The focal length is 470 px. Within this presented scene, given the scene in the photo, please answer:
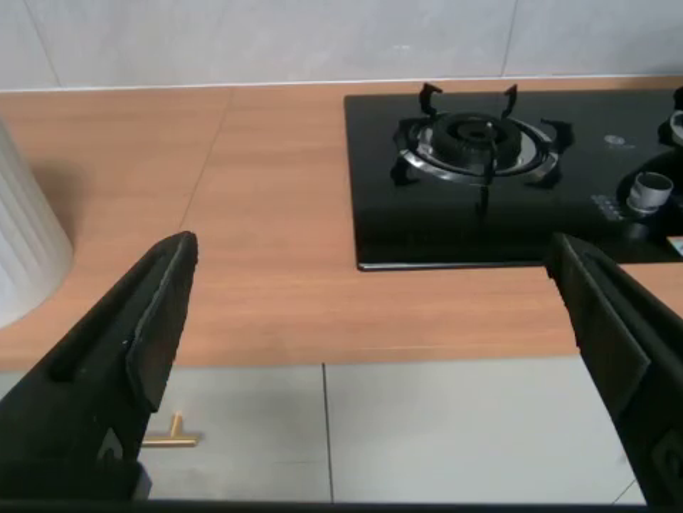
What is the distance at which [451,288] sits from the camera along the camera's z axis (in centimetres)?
44.1

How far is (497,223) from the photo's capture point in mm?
510

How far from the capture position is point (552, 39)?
83.9 cm

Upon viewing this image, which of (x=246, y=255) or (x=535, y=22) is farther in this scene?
(x=535, y=22)

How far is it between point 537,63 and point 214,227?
703 millimetres

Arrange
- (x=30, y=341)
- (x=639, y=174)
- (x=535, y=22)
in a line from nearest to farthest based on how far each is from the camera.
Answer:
(x=30, y=341), (x=639, y=174), (x=535, y=22)

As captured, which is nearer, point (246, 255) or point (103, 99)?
point (246, 255)

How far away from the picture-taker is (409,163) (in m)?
0.594

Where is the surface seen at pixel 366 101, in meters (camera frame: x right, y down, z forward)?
(0.038, -0.244, 0.733)

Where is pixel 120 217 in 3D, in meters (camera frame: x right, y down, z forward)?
(-0.248, -0.044, 0.517)

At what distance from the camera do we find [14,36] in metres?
0.797

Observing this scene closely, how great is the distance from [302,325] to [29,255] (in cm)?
25.3

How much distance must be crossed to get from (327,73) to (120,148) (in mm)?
409

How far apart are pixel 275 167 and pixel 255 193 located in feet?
0.200

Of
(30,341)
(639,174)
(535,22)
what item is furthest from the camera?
(535,22)

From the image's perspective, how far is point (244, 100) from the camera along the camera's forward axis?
751 mm

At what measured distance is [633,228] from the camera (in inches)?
19.98

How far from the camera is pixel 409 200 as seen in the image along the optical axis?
538 millimetres

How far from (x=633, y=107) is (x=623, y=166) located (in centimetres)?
19.3

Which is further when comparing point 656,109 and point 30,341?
point 656,109

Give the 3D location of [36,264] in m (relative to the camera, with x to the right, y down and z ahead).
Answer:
(-0.278, 0.007, 0.419)

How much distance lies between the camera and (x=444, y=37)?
0.829 meters

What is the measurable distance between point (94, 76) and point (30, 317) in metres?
0.606
